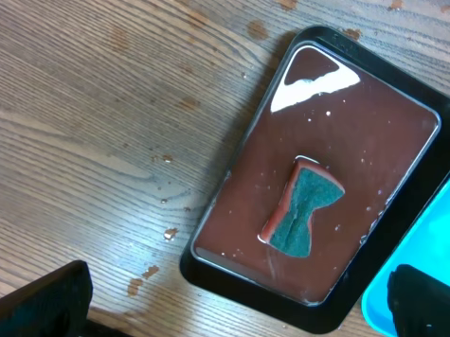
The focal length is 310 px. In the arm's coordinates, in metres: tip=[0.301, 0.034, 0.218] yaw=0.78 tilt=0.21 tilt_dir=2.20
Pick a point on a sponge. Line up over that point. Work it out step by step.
Sponge: pixel (314, 190)
Going straight down, the gripper lands at: (233, 147)
Offset right in the image ≈ 0.078 m
Offset up in the image ≈ -0.036 m
Image right, in the arm's axes = (cos(yaw), sin(yaw)) = (cos(0.78), sin(0.78)) = (0.711, 0.703)
Image up, in the arm's axes = (-sin(yaw), cos(yaw)) = (-0.703, 0.711)
Move = offset right · image right + offset up · image up = 0.078 · (0.711, 0.703) + (-0.036) · (-0.703, 0.711) = (0.081, 0.029) m
Target = tip + move = (0.301, 0.034) + (0.081, 0.029) = (0.382, 0.063) m
Length of the move = √(0.081² + 0.029²) = 0.086 m
Already lined up (within 0.02 m)? 0.086 ≥ 0.02, so no
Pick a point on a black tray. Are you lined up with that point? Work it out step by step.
Black tray: pixel (318, 319)
Going straight down, the gripper lands at: (233, 147)
Offset right in the image ≈ 0.099 m
Offset up in the image ≈ -0.196 m
Image right, in the arm's axes = (cos(yaw), sin(yaw)) = (cos(0.78), sin(0.78)) = (0.711, 0.703)
Image up, in the arm's axes = (-sin(yaw), cos(yaw)) = (-0.703, 0.711)
Move = offset right · image right + offset up · image up = 0.099 · (0.711, 0.703) + (-0.196) · (-0.703, 0.711) = (0.208, -0.070) m
Target = tip + move = (0.301, 0.034) + (0.208, -0.070) = (0.509, -0.036) m
Length of the move = √(0.208² + (-0.070)²) = 0.219 m
Lined up (within 0.02 m)? 0.219 ≥ 0.02, so no
